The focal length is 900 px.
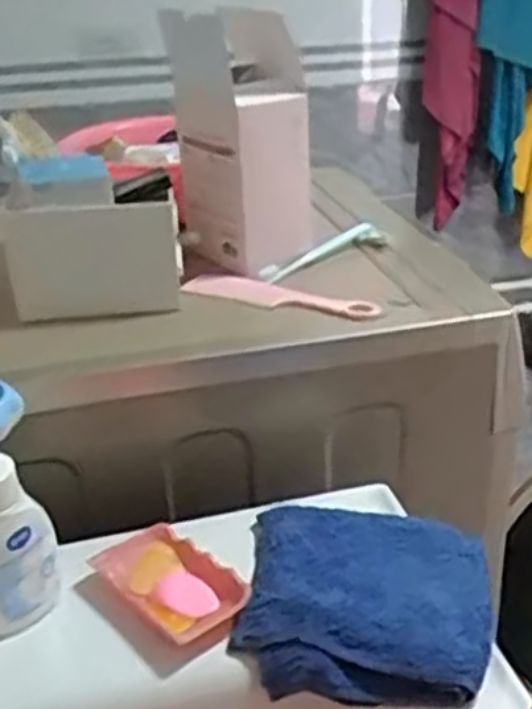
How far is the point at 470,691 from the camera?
0.590 m

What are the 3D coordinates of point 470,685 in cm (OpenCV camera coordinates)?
(13.8, 22.3, 59.2)

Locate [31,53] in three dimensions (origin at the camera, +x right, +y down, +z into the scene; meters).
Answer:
(-0.454, -0.584, 1.814)

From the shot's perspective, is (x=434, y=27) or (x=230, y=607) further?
(x=434, y=27)

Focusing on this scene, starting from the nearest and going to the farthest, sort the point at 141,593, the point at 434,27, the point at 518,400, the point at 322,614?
the point at 322,614 → the point at 141,593 → the point at 518,400 → the point at 434,27

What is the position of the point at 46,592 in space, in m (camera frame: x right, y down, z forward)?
(-0.166, 0.181, 0.690)

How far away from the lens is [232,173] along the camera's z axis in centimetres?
100.5

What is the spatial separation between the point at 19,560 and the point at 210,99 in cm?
52.2

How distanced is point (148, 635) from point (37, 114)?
1497mm

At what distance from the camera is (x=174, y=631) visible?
2.202 ft

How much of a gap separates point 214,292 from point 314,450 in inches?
8.08

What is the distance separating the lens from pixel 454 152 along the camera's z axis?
7.654ft

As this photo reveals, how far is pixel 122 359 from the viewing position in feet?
2.678

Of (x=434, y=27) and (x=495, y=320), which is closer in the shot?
(x=495, y=320)

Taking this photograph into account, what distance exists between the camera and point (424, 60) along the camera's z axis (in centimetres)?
216.8

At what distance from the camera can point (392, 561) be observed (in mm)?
703

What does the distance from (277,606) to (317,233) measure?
0.510m

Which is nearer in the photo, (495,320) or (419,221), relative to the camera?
(495,320)

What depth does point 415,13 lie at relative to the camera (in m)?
2.172

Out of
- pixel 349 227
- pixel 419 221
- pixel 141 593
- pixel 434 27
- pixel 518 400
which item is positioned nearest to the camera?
pixel 141 593

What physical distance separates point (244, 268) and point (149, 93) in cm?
117.9

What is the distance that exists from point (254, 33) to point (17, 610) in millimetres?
621

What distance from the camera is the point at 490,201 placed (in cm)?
246.8
